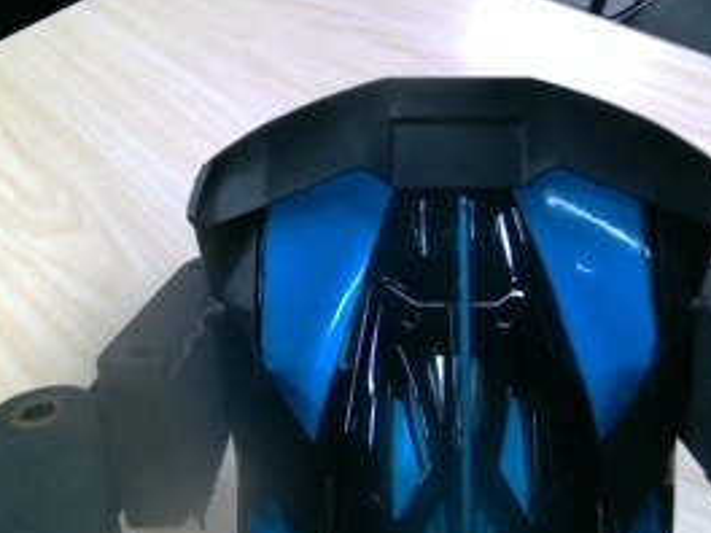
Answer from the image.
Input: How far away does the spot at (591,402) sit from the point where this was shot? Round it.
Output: 7 cm.
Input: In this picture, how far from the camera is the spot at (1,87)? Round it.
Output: 44 cm.
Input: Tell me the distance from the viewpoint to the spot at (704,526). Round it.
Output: 21 cm.
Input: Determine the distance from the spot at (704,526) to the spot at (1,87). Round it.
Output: 50 cm.
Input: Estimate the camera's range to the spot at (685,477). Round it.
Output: 22 cm.
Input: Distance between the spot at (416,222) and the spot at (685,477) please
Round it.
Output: 20 cm.
